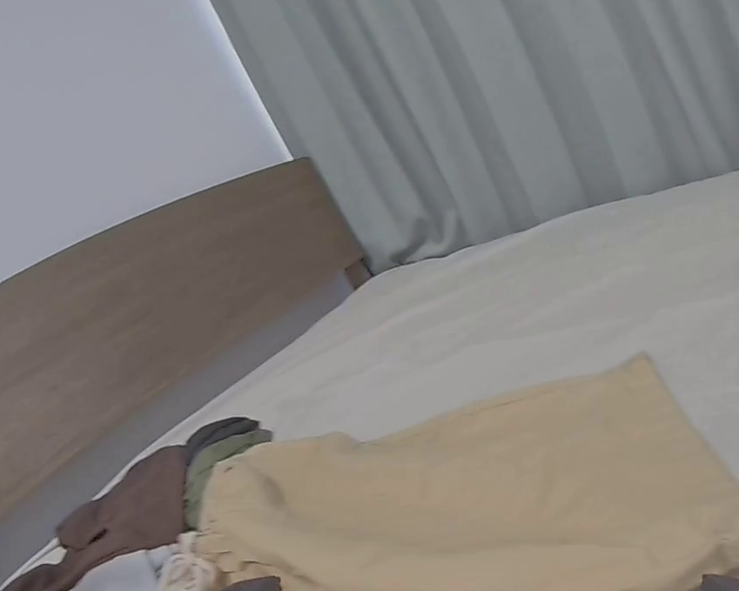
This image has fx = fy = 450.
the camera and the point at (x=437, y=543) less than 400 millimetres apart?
Yes
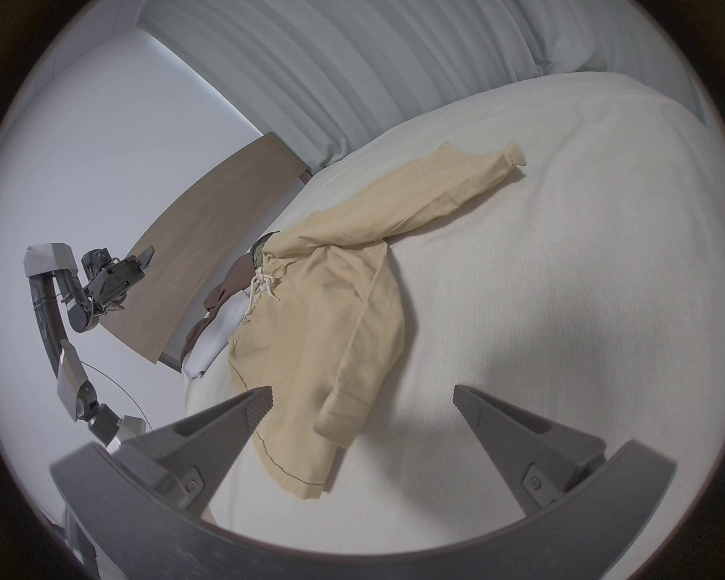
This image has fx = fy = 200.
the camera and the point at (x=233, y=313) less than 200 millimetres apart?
No
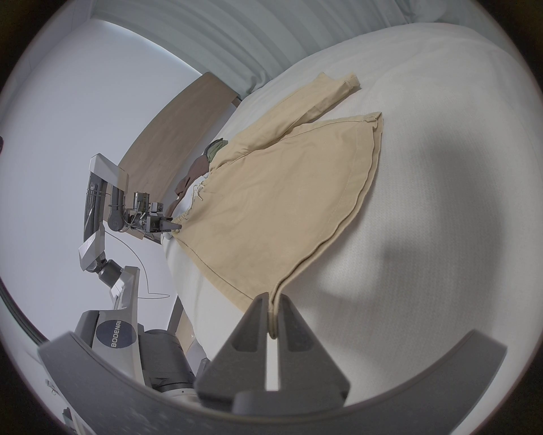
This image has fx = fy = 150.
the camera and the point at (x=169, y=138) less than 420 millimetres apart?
No
